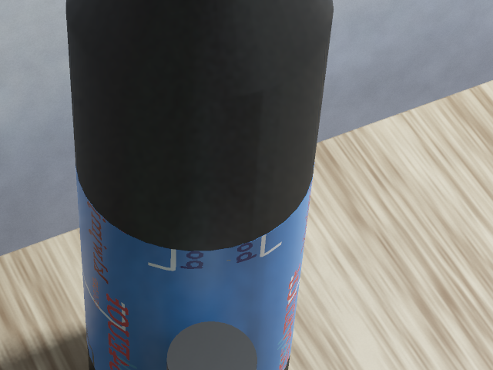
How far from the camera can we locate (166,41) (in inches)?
17.65

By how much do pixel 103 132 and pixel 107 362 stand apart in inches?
5.60

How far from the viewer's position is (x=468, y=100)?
0.78 m

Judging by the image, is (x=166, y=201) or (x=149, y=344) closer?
(x=166, y=201)

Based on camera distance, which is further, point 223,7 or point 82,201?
point 82,201

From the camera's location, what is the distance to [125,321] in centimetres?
56.0

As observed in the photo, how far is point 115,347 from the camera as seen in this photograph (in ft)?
1.90

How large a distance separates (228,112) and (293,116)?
0.093 ft

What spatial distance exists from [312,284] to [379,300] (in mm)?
33

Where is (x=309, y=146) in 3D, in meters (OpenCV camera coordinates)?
(0.022, -0.013, 0.508)

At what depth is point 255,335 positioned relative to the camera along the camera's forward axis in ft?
1.86

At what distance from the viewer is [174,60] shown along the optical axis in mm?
450

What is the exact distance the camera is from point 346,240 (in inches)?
28.22

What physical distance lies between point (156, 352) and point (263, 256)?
0.07 meters

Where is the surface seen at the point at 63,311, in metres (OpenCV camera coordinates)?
(-0.085, 0.059, 0.682)

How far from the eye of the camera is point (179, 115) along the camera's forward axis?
46.0 centimetres

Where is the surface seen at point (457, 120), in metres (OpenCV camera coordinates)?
(0.111, -0.034, 0.771)

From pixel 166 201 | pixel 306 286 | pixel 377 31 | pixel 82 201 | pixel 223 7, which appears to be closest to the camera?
pixel 223 7

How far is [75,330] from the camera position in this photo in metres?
0.68

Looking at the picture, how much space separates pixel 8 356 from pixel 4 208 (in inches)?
5.61

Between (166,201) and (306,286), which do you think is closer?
(166,201)

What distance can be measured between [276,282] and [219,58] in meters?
0.13

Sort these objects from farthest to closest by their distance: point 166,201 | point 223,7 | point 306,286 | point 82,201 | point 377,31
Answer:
point 377,31, point 306,286, point 82,201, point 166,201, point 223,7
